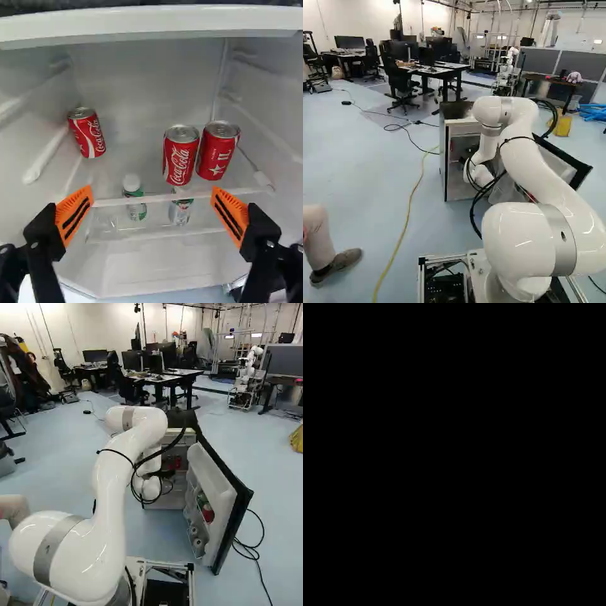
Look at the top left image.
<question>Could you figure out which of the spot at pixel (228, 74) and the spot at pixel (90, 115) is farther away?
[1] the spot at pixel (90, 115)
[2] the spot at pixel (228, 74)</question>
<answer>2</answer>
<question>Between the spot at pixel (132, 221) and the spot at pixel (271, 252), which is further from where the shot was taken?
[1] the spot at pixel (271, 252)
[2] the spot at pixel (132, 221)</question>
<answer>2</answer>
<question>So which is further, the spot at pixel (61, 134) or the spot at pixel (183, 77)?
[1] the spot at pixel (61, 134)
[2] the spot at pixel (183, 77)</question>
<answer>2</answer>
